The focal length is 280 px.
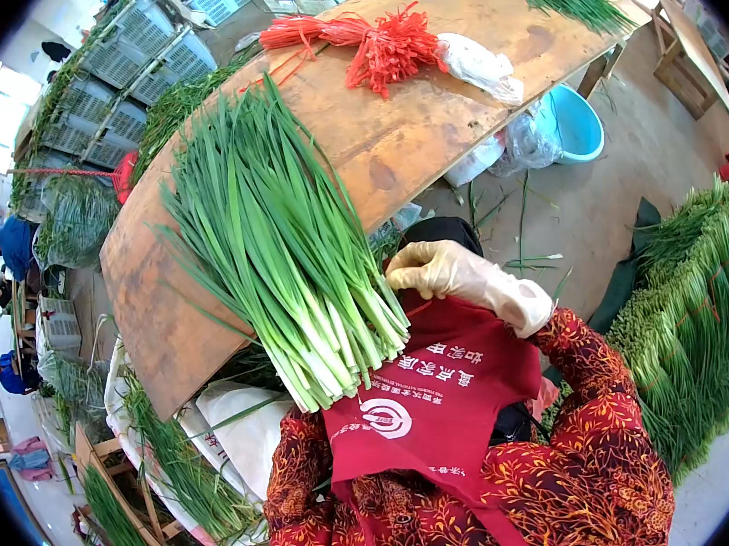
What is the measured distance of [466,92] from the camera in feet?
1.02

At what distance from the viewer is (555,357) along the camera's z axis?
0.836 ft

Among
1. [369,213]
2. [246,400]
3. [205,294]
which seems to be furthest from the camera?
[246,400]

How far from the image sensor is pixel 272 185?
0.29m

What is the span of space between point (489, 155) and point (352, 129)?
0.51 m

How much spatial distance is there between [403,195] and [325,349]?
200mm

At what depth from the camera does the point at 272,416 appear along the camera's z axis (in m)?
0.40

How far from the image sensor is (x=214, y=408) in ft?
1.35

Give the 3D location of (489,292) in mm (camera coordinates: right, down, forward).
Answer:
(120, 19, 249)

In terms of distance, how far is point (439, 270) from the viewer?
27.2cm

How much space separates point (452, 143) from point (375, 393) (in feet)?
1.06

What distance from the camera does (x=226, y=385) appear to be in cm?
45.1

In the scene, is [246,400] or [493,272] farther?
[246,400]

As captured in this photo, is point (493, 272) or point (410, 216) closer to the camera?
point (493, 272)

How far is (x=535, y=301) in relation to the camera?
239 millimetres

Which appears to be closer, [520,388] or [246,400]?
[520,388]

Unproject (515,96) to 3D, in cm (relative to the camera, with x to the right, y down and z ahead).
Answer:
(20.4, -24.0, 28.2)

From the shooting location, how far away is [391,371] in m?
0.34

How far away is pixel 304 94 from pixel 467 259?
1.127 feet

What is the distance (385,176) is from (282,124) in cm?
17.2

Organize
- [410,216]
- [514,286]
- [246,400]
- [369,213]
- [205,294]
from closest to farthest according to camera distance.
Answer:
[514,286] → [369,213] → [205,294] → [246,400] → [410,216]

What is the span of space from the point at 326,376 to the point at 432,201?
0.70 meters

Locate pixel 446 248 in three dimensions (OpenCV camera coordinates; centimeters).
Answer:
(8.4, -2.5, 27.6)
